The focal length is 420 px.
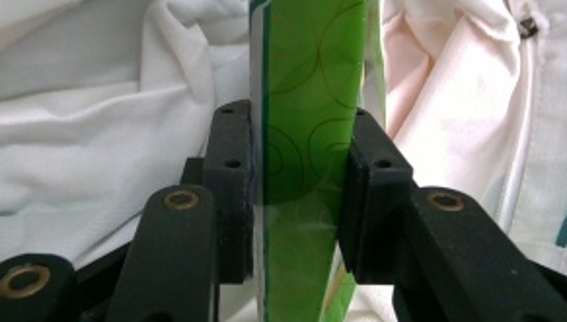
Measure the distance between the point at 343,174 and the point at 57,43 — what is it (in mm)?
120

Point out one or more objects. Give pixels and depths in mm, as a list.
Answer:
- bag (43, 71): 146 mm
- packet (306, 80): 81 mm

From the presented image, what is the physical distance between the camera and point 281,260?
0.325ft

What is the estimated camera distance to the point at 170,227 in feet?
0.223

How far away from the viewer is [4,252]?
0.130m

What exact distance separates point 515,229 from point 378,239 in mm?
126

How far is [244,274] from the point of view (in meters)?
0.089

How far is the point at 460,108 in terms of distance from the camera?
0.207 meters

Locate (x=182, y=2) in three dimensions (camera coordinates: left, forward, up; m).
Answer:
(0.040, 0.161, 0.062)

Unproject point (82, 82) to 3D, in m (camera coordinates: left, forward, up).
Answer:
(0.076, 0.154, 0.029)

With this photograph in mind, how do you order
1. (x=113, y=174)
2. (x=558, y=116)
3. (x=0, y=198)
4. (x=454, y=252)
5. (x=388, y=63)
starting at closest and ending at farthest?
(x=454, y=252) → (x=0, y=198) → (x=113, y=174) → (x=558, y=116) → (x=388, y=63)

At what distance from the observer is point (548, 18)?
7.92 inches

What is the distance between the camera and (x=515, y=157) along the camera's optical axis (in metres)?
0.196

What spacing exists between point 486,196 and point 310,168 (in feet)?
0.486

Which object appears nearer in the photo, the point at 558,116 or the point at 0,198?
the point at 0,198

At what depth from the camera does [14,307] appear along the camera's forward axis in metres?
0.054

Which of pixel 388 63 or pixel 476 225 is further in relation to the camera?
pixel 388 63

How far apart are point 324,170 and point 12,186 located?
10.9 centimetres
